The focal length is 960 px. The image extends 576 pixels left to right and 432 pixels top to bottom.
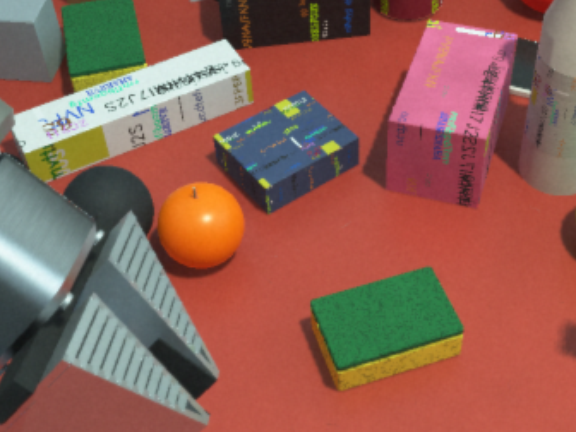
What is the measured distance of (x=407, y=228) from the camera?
713 millimetres

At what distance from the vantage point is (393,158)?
2.337ft

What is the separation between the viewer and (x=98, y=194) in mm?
664

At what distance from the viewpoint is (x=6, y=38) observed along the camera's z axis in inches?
32.22

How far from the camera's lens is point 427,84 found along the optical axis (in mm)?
709
